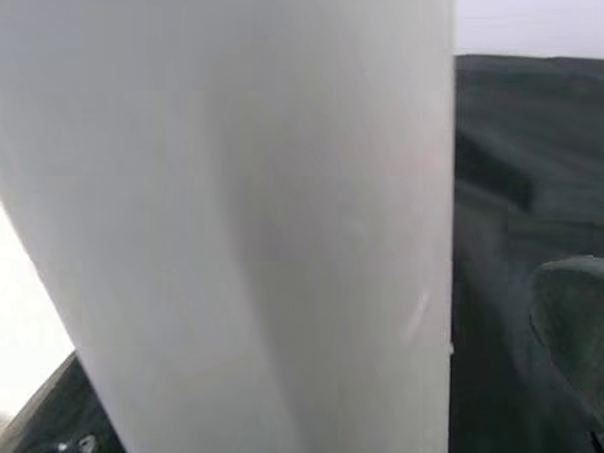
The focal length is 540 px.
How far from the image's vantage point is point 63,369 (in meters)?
0.07

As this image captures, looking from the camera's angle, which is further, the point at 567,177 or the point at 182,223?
the point at 567,177

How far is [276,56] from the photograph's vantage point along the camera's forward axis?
40 mm

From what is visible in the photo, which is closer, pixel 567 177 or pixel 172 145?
pixel 172 145

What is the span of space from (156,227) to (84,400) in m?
0.03

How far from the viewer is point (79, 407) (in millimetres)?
63

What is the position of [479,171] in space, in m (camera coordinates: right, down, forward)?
(0.098, -0.031, 0.291)

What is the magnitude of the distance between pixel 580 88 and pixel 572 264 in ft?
1.20

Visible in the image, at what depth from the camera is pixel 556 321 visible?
7.9 cm

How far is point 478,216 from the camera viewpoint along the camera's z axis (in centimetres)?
25.5

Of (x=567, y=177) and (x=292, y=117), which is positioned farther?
(x=567, y=177)

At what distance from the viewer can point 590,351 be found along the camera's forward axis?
0.07 meters

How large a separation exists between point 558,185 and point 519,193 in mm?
24

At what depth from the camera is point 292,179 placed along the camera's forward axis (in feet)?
0.14

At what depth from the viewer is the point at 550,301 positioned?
82 mm

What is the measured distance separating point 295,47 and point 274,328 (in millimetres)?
23

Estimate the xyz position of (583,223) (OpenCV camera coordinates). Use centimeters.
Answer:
(13.2, -0.2, 24.3)

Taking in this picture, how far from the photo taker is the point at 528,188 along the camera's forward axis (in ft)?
0.89

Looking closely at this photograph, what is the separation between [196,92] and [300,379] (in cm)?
2.7

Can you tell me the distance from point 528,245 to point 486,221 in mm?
25

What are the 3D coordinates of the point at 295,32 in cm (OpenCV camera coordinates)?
(0.0, -1.4, 3.9)
